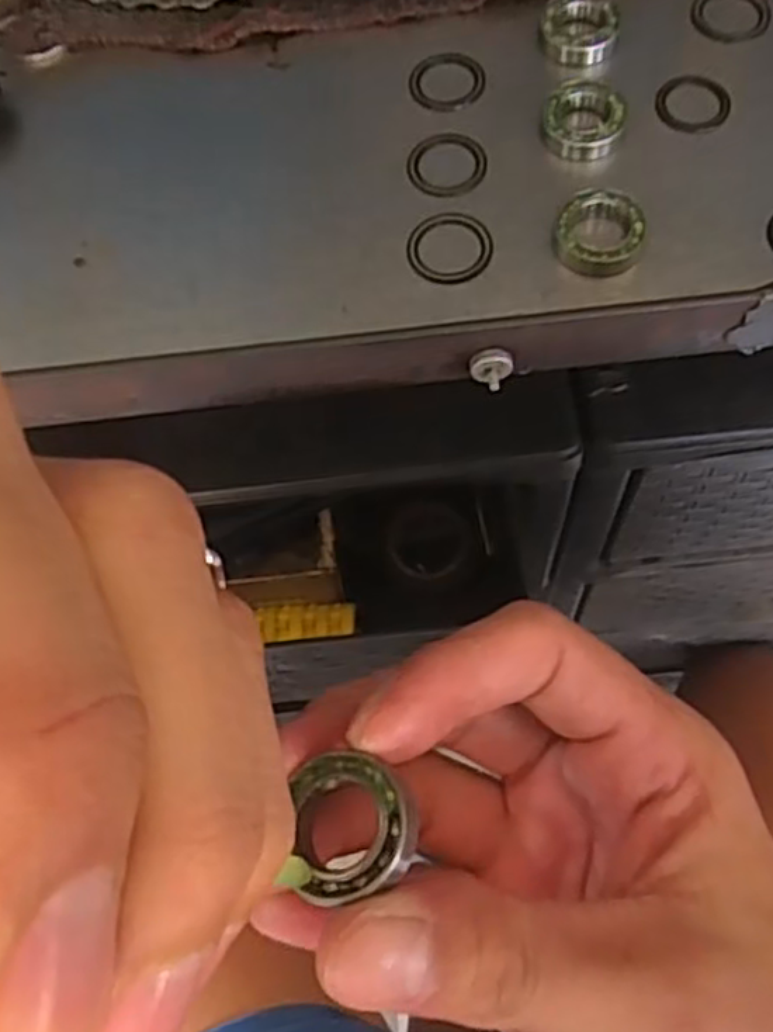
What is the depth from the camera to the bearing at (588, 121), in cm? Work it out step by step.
Opposite edges: (540, 122), (625, 121)
Physical size parallel to the image plane ~ 2.7 cm
Size in pixels = sqrt((625 - 540)**2 + (122 - 121)**2) = 85 px
Focal length ~ 900 px
Depth = focal length * physical size / size in pixels = 900 * 2.7 / 85 = 28.6 cm
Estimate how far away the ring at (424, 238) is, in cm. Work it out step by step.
Opposite edges: (405, 248), (495, 248)
Physical size parallel to the image plane ~ 2.7 cm
Size in pixels = 495 - 405 = 90 px
Depth = focal length * physical size / size in pixels = 900 * 2.7 / 90 = 27.0 cm
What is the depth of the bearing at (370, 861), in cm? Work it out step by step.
Opposite edges: (350, 749), (350, 904)
Physical size parallel to the image plane ~ 2.7 cm
Size in pixels = 904 - 749 = 155 px
Depth = focal length * physical size / size in pixels = 900 * 2.7 / 155 = 15.7 cm
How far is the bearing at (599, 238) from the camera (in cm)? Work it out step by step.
Opposite edges: (552, 233), (646, 233)
Physical size parallel to the image plane ~ 2.8 cm
Size in pixels = 646 - 552 = 94 px
Depth = focal length * physical size / size in pixels = 900 * 2.8 / 94 = 26.8 cm
